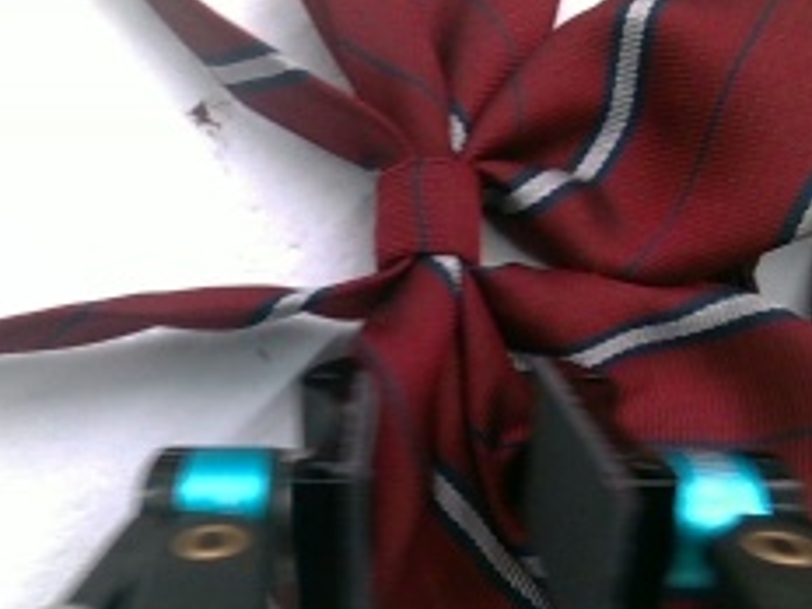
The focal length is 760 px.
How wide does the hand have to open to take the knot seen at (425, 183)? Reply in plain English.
Width-wise, the knot seen at (425, 183) comes in at 13 millimetres.

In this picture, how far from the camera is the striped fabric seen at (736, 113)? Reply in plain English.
Looking through the camera, the striped fabric seen at (736, 113) is about 99 millimetres away.

